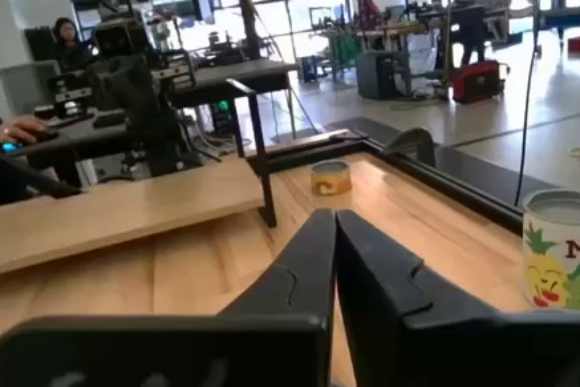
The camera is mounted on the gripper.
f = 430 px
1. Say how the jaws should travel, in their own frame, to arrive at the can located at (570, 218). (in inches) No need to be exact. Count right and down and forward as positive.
[8, 5, 8]
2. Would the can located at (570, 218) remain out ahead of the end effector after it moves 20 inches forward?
no
